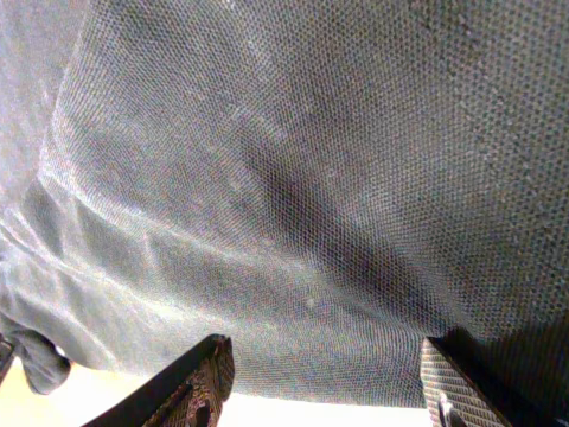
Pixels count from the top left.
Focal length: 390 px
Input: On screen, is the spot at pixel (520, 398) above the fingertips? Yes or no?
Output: no
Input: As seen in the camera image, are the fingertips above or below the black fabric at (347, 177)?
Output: below
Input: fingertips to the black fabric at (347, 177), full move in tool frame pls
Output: right by 0.004 m; up by 0.043 m; forward by 0.007 m
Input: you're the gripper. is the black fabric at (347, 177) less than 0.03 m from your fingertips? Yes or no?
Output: no
